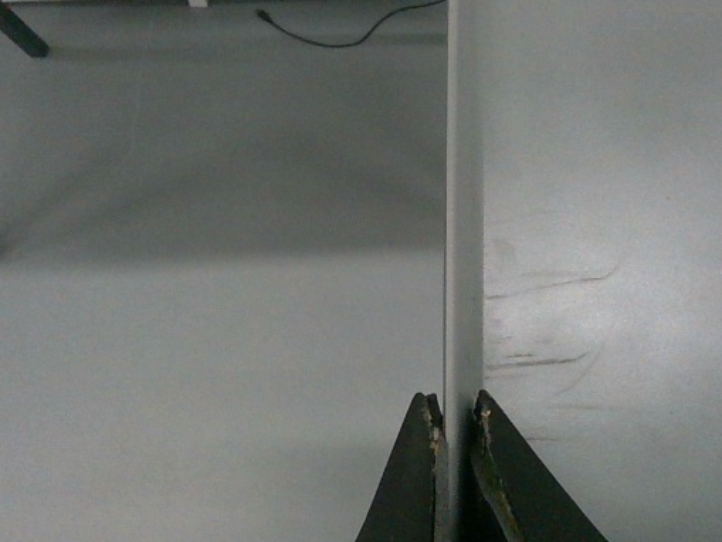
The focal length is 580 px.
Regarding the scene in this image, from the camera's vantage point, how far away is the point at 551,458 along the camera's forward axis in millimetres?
99

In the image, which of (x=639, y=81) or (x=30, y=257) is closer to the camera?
(x=639, y=81)

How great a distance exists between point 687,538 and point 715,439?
19 millimetres

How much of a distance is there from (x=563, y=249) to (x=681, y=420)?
0.039 m

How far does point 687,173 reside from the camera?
4.74 inches

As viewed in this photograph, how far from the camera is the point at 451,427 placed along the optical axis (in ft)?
0.281

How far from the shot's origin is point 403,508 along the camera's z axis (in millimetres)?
70

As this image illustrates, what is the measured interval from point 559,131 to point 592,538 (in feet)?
0.293

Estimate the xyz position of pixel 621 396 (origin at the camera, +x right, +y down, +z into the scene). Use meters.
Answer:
(0.048, 0.023, 0.103)

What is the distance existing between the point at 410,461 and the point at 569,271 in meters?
0.057

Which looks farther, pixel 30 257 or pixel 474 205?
pixel 30 257

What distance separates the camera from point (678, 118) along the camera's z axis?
0.412 ft

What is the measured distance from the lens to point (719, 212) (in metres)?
0.116

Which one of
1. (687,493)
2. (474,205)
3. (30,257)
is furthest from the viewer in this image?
(30,257)

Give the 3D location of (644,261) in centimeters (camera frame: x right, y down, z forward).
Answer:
(5.7, -0.2, 11.4)

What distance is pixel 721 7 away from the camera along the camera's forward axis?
13.3 cm

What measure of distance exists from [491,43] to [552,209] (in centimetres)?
4.5

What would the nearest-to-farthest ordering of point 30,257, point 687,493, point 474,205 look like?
point 687,493 → point 474,205 → point 30,257

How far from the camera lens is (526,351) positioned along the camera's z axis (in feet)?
0.354

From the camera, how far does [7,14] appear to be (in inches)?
47.57

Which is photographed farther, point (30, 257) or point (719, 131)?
point (30, 257)

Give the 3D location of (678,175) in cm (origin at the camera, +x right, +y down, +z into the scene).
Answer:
(6.8, -2.1, 12.0)

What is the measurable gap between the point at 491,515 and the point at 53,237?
120.4 cm
